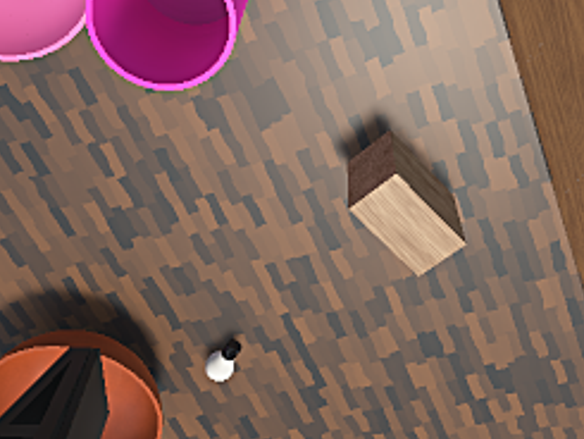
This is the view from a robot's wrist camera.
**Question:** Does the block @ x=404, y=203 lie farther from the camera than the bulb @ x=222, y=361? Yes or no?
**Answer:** no

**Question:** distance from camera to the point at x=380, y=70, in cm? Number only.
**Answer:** 47.7

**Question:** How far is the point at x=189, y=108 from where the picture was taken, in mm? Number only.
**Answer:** 498

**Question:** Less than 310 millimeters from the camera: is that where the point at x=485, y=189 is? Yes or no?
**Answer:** no

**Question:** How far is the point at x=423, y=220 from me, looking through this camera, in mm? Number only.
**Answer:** 469

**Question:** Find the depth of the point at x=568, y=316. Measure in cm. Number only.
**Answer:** 57.9

